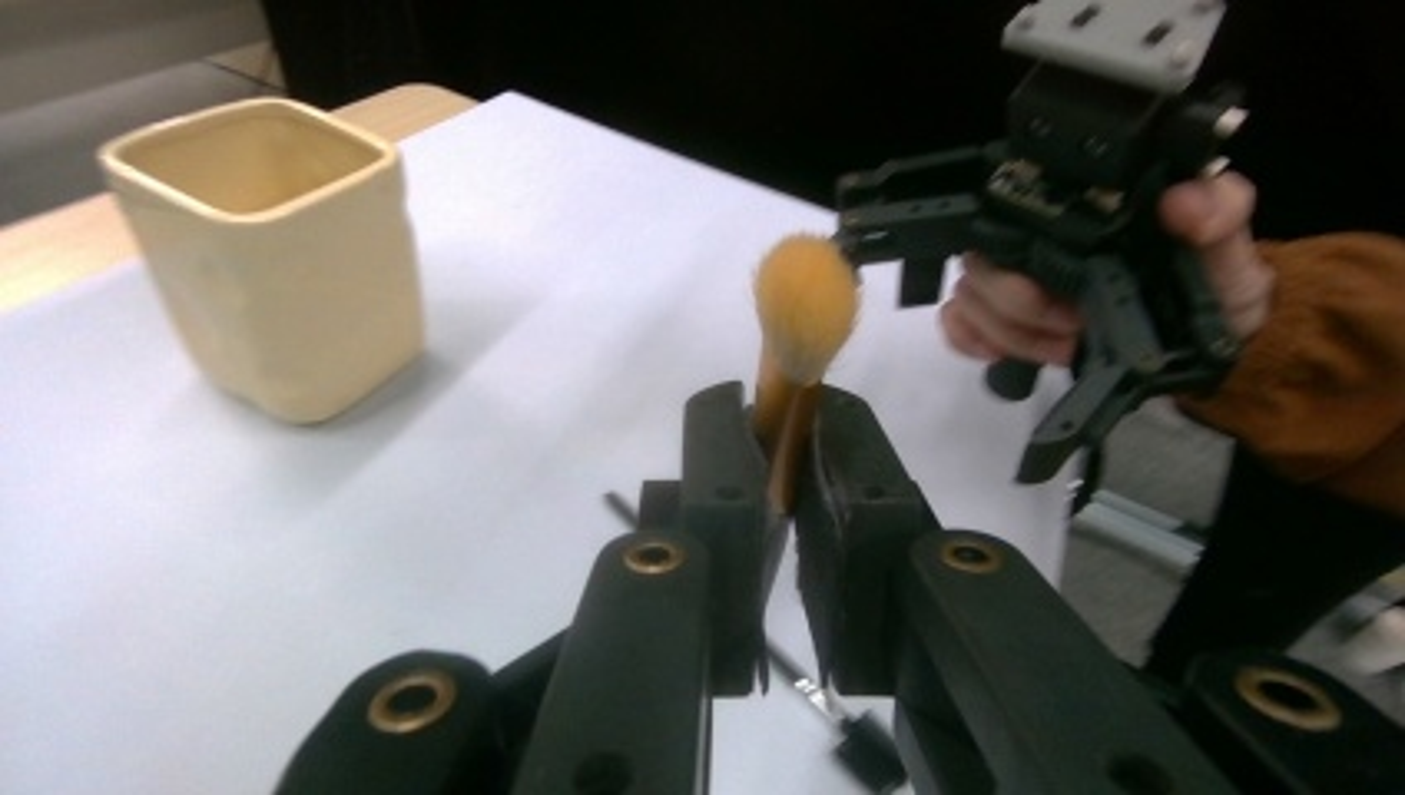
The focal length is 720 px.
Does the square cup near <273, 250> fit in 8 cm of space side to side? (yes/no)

No.

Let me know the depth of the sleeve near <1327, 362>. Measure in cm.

28

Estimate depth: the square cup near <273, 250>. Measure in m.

0.26

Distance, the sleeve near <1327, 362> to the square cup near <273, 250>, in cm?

40

